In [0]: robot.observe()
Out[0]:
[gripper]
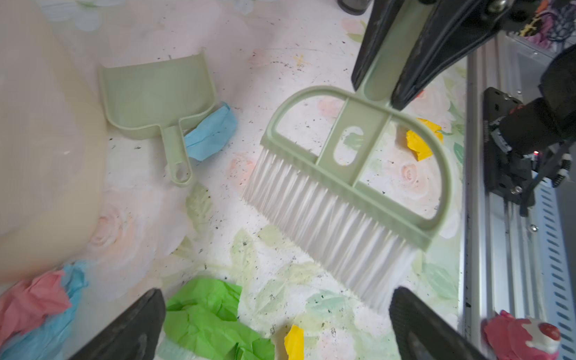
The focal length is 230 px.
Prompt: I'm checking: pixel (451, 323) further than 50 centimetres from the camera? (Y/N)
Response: N

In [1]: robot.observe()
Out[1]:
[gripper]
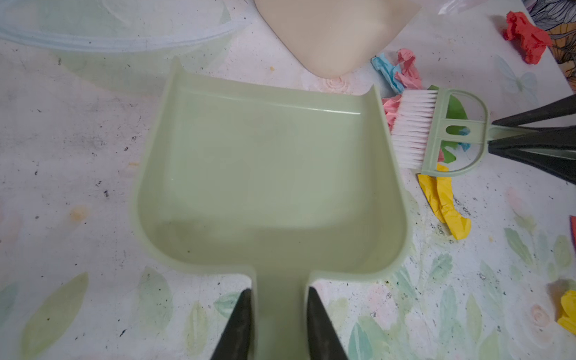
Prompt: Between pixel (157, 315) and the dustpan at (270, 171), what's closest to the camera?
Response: The dustpan at (270, 171) is in front.

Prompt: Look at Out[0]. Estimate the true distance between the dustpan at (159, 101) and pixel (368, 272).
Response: About 29.3 centimetres, straight-line.

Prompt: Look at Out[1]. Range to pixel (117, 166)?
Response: Close to 20.8 centimetres.

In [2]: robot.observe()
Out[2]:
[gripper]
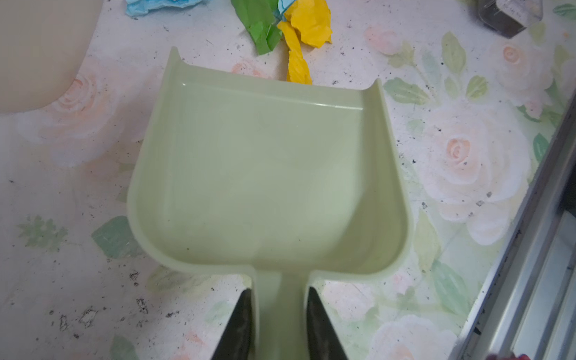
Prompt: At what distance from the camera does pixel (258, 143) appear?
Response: Pixel (258, 143) sits about 12.5 centimetres away.

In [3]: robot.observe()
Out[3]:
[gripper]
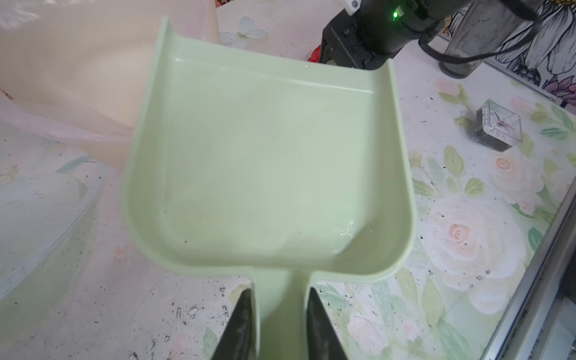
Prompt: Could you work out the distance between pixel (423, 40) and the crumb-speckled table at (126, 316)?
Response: It's about 39.6 centimetres.

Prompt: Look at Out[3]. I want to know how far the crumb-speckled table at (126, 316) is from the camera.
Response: 26.4 centimetres.

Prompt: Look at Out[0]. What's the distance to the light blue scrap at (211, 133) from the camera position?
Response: Its depth is about 27.2 centimetres.

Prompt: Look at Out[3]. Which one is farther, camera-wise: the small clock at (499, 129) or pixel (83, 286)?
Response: the small clock at (499, 129)

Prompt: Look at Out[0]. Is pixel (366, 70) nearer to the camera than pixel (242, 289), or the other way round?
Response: Pixel (366, 70) is in front.

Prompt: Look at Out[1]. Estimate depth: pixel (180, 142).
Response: The camera is 12.8 centimetres from pixel (180, 142).

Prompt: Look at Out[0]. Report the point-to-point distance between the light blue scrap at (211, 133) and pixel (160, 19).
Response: I get 20.6 centimetres.

